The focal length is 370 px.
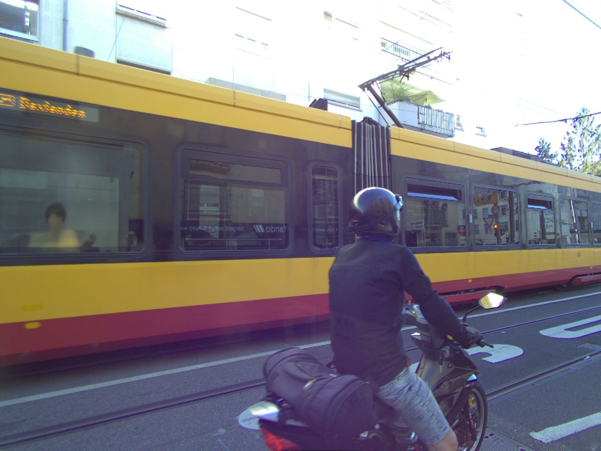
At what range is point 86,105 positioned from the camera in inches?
156

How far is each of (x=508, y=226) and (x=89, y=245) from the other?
11.6 metres

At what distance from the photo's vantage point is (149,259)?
165 inches

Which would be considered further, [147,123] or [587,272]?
[587,272]

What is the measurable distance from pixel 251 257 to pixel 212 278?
21.5 inches

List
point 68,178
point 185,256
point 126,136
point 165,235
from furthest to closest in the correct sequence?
point 165,235 → point 185,256 → point 126,136 → point 68,178

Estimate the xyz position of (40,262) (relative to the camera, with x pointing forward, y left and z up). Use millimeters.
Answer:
(3662, 2479, -339)

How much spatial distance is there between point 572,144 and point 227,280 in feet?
205

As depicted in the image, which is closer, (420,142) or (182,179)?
(182,179)

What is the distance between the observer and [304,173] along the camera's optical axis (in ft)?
17.1

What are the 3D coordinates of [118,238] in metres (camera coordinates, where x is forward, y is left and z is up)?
(4.04, 1.94, -0.14)

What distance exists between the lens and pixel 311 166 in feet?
17.4

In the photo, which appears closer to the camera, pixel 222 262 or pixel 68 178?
pixel 68 178

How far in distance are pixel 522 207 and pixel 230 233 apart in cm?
696

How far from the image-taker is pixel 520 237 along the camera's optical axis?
27.6 ft

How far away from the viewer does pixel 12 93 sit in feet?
12.0

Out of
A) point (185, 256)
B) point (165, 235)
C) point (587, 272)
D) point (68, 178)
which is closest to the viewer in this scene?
point (68, 178)

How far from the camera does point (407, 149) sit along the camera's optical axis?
248 inches

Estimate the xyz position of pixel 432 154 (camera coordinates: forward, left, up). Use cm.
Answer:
(668, -242, 125)

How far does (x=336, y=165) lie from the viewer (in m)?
5.65

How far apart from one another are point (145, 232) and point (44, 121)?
1.36 m

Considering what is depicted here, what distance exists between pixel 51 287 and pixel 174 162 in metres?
1.73

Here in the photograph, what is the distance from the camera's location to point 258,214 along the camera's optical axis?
7.40 metres
